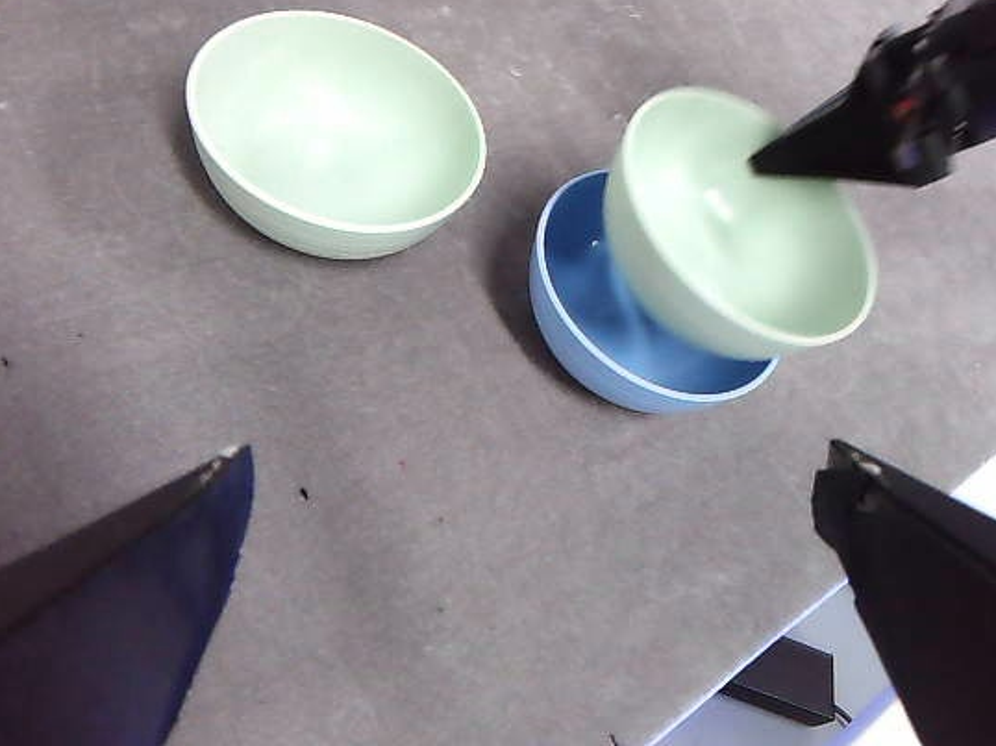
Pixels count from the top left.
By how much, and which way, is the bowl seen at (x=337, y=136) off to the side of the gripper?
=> Left 10.7 cm.
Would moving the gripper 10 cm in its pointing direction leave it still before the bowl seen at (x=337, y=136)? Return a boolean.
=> True
